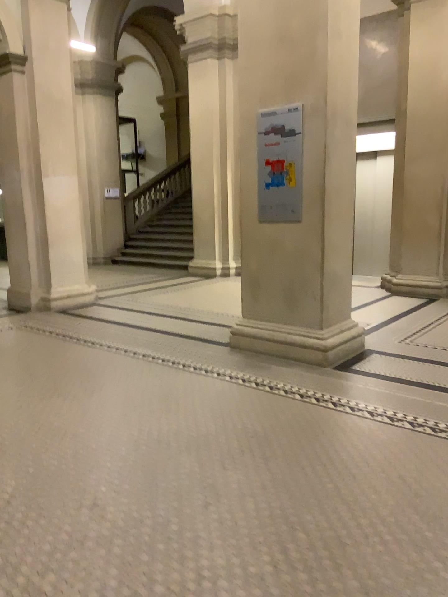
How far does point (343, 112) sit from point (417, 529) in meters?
3.13

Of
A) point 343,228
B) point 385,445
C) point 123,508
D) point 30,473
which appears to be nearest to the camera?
point 123,508

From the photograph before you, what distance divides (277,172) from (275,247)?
2.04 feet

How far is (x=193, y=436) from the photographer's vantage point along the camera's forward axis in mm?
2891

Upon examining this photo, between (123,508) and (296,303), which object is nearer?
(123,508)

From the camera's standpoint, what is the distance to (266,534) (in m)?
2.01

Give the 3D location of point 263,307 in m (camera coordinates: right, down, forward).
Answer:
(0.36, 0.14, 4.42)

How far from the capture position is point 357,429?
9.60 feet

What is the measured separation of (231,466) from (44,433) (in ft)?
3.95

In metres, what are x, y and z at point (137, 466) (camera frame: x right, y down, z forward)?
(-0.44, 0.90, 2.56)

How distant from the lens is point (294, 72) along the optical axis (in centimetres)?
390

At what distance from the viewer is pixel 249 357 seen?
14.3 ft

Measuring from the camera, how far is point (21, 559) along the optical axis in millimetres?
1893

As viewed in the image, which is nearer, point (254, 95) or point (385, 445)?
point (385, 445)

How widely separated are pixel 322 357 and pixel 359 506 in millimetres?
2016

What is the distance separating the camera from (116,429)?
301cm

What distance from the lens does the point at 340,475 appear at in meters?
2.43

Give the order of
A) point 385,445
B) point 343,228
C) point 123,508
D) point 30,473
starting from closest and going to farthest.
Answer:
point 123,508, point 30,473, point 385,445, point 343,228

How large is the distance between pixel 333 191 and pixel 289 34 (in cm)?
125

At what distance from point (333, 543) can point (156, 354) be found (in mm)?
2824

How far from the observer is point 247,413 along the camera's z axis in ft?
10.5

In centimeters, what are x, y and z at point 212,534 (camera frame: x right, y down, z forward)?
(-4, 98, 201)
